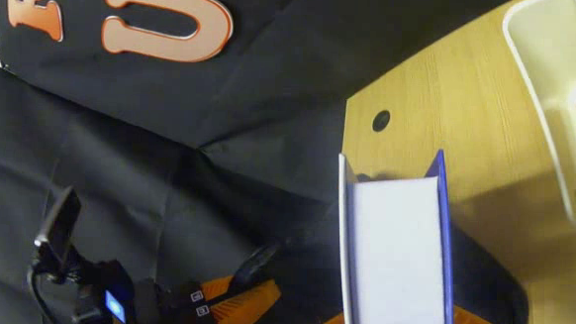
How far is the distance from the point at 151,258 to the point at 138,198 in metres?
0.34

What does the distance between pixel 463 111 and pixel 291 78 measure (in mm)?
441

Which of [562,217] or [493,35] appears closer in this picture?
[562,217]

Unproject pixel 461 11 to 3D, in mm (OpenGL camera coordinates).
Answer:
(308, 341, -487)

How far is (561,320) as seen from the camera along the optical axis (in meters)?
0.22

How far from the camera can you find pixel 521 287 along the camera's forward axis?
0.939 ft

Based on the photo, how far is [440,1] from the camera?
47.1cm

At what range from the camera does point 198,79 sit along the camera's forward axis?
31.42 inches

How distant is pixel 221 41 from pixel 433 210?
0.67 metres

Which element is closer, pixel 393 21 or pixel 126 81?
pixel 393 21

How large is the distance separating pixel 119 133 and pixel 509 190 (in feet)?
3.47

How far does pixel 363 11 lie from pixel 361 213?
547 mm

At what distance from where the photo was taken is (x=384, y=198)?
0.390 ft

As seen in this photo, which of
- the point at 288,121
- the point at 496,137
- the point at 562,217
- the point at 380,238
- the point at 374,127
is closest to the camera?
the point at 380,238

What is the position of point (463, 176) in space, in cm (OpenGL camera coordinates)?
(27.1, -2.6, -44.2)

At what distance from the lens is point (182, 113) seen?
951 millimetres

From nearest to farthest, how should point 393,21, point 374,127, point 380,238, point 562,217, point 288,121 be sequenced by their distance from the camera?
point 380,238, point 562,217, point 393,21, point 374,127, point 288,121

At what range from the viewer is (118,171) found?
0.89 metres

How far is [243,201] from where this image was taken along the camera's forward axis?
1.04 metres

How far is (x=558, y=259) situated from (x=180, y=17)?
78.9 centimetres

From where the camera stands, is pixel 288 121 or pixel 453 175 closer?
pixel 453 175

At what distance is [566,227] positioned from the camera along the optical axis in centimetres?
26.4

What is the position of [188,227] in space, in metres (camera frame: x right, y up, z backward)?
(-0.330, -0.226, -0.975)
